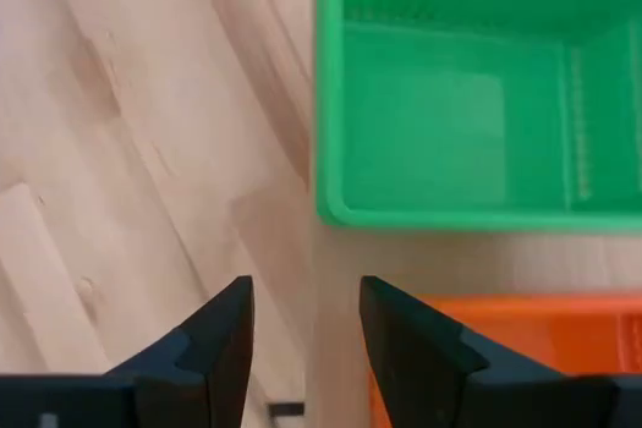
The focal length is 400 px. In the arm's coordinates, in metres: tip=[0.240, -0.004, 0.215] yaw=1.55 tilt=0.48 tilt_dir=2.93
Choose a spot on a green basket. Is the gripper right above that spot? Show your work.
Green basket: pixel (493, 98)
Where the gripper would land: (261, 273)
Offset right in the picture ≈ 0.112 m
Offset up in the picture ≈ 0.093 m
Picture right, in the arm's axes = (cos(yaw), sin(yaw)) = (cos(1.55), sin(1.55)) = (0.021, 1.000)
Picture up, in the arm's axes = (-sin(yaw), cos(yaw)) = (-1.000, 0.021)
Move = offset right * picture right + offset up * picture up = 0.112 * (0.021, 1.000) + 0.093 * (-1.000, 0.021) = (-0.091, 0.114) m
Target = tip + move = (0.240, -0.004) + (-0.091, 0.114) = (0.149, 0.110) m
Length of the move = sqrt((-0.091)^2 + 0.114^2) = 0.146 m
Lined up (within 0.02 m)? 0.146 >= 0.02, so no
